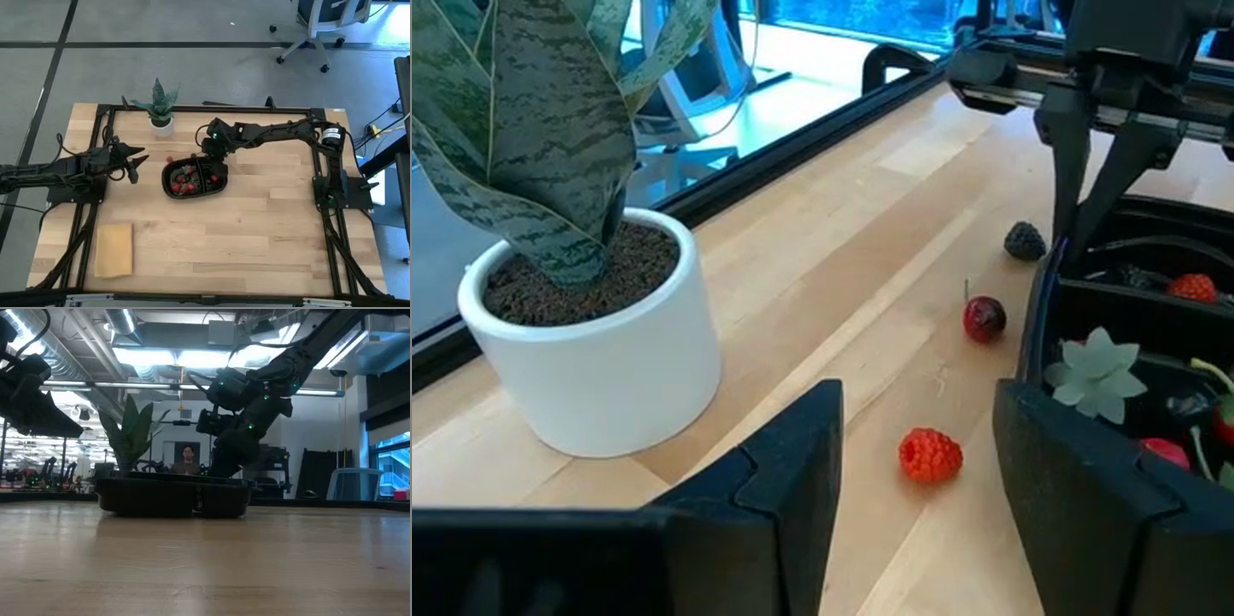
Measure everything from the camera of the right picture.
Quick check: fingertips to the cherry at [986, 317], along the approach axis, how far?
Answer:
0.182 m in the pointing direction.
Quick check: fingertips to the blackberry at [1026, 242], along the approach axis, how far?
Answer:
0.253 m in the pointing direction.
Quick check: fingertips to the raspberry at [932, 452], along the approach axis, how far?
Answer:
0.100 m in the pointing direction.
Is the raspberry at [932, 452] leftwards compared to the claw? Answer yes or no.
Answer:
no
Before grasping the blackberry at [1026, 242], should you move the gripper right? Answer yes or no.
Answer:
yes
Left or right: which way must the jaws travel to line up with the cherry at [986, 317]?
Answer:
My answer: right.
